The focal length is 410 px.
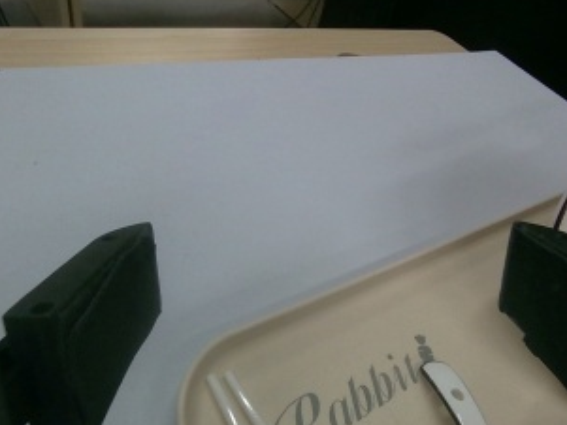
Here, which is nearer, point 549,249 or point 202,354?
point 549,249

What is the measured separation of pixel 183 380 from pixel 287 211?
12.4 centimetres

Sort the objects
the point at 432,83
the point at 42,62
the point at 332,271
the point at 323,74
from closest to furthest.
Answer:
the point at 332,271 → the point at 42,62 → the point at 323,74 → the point at 432,83

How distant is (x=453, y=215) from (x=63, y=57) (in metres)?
0.334

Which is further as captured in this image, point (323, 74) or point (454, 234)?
point (323, 74)

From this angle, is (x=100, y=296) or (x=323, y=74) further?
(x=323, y=74)

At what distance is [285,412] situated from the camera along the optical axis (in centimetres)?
17.2

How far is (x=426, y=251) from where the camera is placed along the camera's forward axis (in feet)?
0.811

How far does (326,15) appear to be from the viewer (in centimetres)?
140.3

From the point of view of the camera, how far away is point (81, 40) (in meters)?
0.361

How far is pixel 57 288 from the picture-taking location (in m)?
0.067

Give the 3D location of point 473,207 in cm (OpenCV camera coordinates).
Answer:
(14.7, -0.4, 31.1)

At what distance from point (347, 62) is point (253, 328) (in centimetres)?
32.4

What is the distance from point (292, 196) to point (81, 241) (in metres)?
0.126

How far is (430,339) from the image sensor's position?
0.215m

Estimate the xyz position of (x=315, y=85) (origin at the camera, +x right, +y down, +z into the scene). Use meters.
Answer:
(0.029, -0.115, 0.372)

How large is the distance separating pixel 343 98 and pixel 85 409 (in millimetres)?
346

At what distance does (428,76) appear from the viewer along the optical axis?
45.5 cm

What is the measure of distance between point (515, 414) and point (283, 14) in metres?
2.261

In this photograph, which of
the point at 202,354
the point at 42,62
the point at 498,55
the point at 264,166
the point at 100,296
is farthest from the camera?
the point at 498,55

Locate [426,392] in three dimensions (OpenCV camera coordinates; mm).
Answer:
(69, 87, 194)

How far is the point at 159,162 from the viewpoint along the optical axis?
0.837ft

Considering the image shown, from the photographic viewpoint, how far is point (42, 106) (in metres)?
0.261
